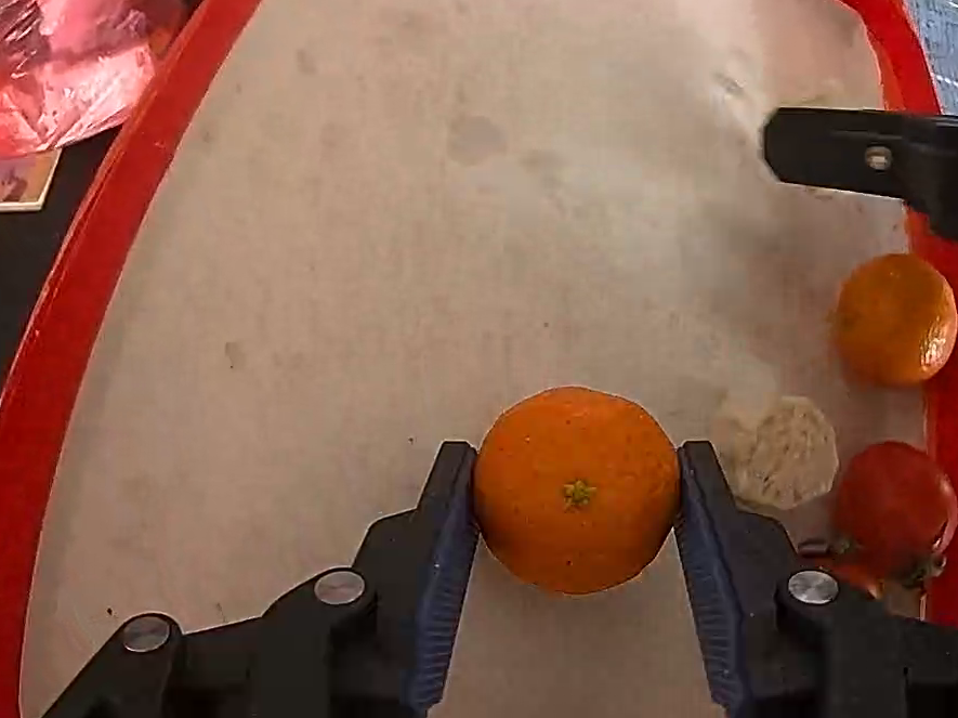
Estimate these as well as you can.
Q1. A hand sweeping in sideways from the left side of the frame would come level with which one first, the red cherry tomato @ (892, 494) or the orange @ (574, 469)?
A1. The orange.

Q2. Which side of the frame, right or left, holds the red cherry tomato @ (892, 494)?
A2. Right.

